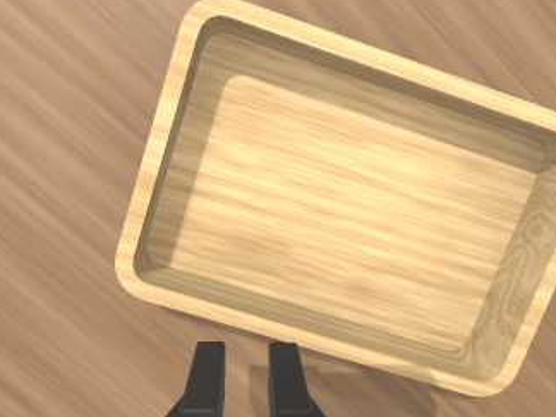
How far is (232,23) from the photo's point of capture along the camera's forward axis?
159mm

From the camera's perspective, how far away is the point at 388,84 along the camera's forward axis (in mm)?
178

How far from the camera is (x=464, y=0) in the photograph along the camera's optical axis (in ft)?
0.611

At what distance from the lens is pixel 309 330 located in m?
0.171

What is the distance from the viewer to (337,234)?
0.630 feet

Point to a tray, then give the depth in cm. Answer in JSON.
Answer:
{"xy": [354, 199], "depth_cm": 19.1}

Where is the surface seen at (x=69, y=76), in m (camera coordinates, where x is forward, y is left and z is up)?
(0.178, 0.076, 0.048)

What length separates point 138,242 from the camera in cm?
16.1

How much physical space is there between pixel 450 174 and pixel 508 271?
4.3 centimetres

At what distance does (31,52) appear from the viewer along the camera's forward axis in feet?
0.575

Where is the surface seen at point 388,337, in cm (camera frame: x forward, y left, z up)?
(19.4, -4.3, -5.1)

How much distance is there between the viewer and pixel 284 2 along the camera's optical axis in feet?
0.593
